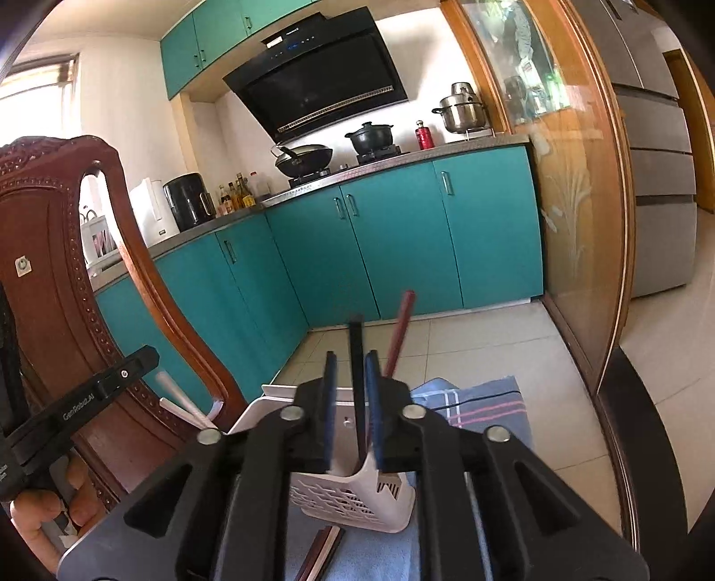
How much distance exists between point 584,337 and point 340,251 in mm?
1089

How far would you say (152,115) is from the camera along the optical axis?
1.065m

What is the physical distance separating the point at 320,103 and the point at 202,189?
823mm

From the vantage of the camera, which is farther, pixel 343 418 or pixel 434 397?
pixel 434 397

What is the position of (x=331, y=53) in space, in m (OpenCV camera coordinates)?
(-0.112, -1.220, 1.024)

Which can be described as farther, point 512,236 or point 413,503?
point 512,236

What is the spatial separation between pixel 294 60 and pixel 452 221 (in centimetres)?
116.5

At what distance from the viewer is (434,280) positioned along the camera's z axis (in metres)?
1.220

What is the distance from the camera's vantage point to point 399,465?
0.064 meters

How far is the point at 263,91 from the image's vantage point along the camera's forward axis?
1207 mm

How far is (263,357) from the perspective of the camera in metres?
1.145

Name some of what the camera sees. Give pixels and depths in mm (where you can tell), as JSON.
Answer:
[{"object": "blue checked cloth", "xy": [483, 402], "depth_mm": 309}, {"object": "white slotted utensil basket", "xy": [357, 496], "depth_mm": 170}, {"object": "glass door", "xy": [576, 201]}, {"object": "black chopstick", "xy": [356, 357]}]

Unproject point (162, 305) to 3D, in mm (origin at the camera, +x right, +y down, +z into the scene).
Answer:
(-269, 20, 322)

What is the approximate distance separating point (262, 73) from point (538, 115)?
1349mm

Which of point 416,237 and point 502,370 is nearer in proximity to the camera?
point 502,370

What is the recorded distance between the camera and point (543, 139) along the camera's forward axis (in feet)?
2.343

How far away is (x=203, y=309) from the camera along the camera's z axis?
883 mm

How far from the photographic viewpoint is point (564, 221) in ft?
2.429
